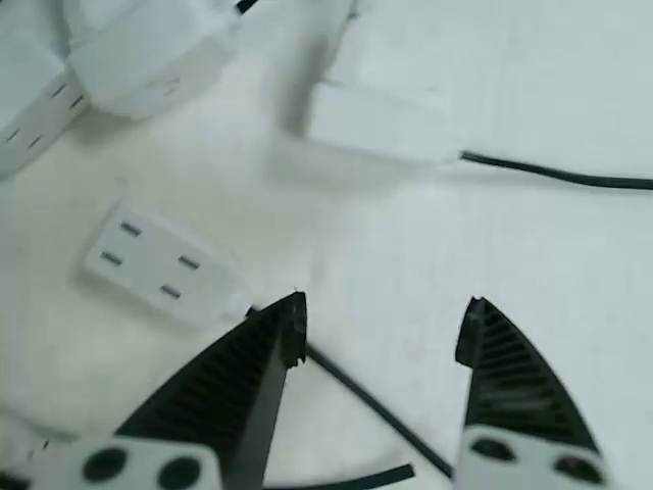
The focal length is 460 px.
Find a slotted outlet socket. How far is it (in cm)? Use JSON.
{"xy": [161, 267], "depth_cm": 17.4}
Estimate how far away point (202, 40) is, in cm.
14.1
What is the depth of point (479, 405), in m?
0.087
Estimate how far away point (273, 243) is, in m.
0.179
